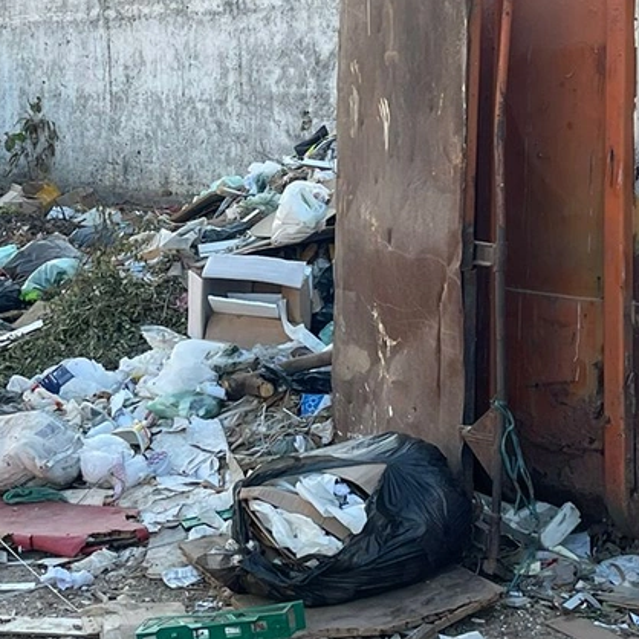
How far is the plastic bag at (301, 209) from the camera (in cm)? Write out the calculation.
Opposite edges: (300, 180), (300, 242)
Real size ≈ 27.8 cm
Size in the image = 242 − 180 = 62 px
Focal length ≈ 1490 px
Distance = focal length × real size ÷ size in the image = 1490 × 27.8 ÷ 62 = 668.1 cm
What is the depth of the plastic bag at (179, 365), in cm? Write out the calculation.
Opposite edges: (141, 384), (216, 384)
Real size ≈ 30.7 cm
Size in the image = 216 − 141 = 75 px
Distance = focal length × real size ÷ size in the image = 1490 × 30.7 ÷ 75 = 609.9 cm
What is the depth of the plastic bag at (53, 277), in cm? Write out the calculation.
Opposite edges: (20, 298), (77, 258)
Real size ≈ 39.2 cm
Size in the image = √((77 − 20)² + (298 − 258)²) = 70 px
Distance = focal length × real size ÷ size in the image = 1490 × 39.2 ÷ 70 = 834.4 cm
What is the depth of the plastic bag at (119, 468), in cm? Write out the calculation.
Opposite edges: (78, 465), (149, 465)
Real size ≈ 25.5 cm
Size in the image = 149 − 78 = 71 px
Distance = focal length × real size ÷ size in the image = 1490 × 25.5 ÷ 71 = 535.1 cm
